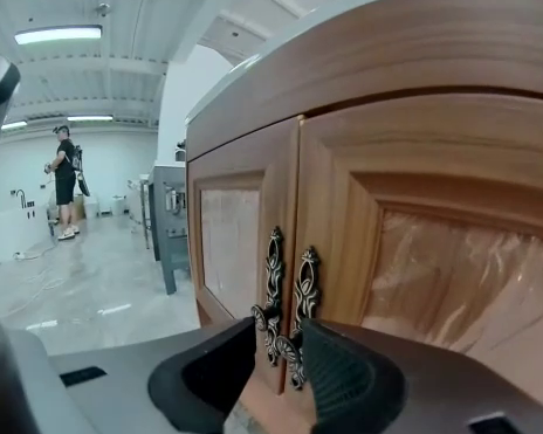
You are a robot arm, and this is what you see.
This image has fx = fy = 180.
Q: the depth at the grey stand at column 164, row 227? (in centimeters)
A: 96.7 cm
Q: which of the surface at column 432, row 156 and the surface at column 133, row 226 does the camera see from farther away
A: The surface at column 133, row 226
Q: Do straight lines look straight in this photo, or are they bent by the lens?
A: Many of them look bent, as in a wide-angle or fisheye view.
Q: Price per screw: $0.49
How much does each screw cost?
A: Each screw costs $0.49.
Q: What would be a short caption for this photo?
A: Gripper reaching for ornate cabinet handles
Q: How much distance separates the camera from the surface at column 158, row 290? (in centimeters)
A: 102.9 cm
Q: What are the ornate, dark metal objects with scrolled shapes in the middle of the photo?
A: They are decorative door handles.
